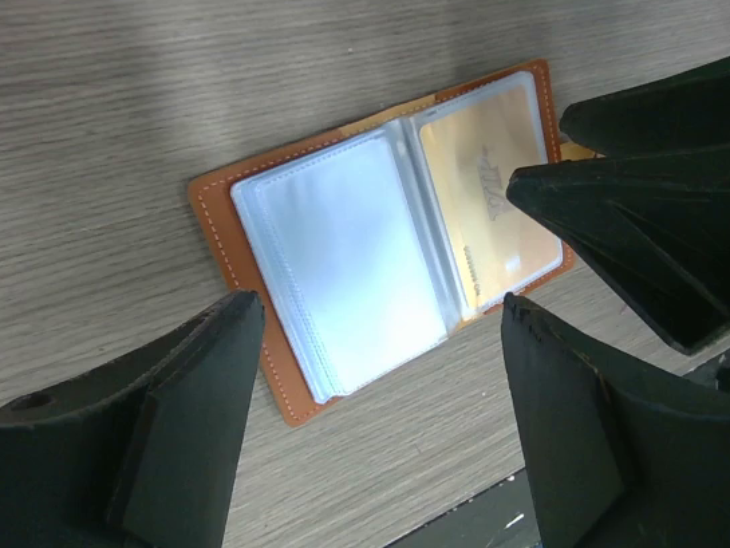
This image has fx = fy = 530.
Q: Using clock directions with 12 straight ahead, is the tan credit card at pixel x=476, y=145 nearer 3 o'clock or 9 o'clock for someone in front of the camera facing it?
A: 9 o'clock
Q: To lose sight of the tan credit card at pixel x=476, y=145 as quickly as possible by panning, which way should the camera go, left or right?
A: left
